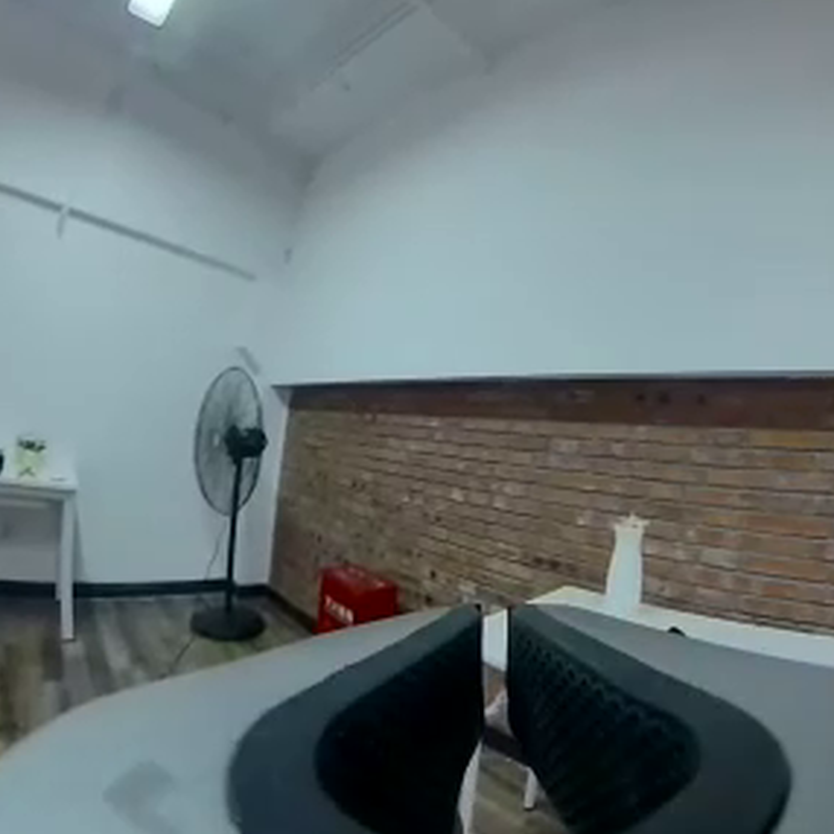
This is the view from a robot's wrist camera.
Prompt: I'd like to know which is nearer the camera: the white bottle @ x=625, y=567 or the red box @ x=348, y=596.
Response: The white bottle.

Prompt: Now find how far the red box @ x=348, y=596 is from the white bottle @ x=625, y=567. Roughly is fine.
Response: 1.14 m.

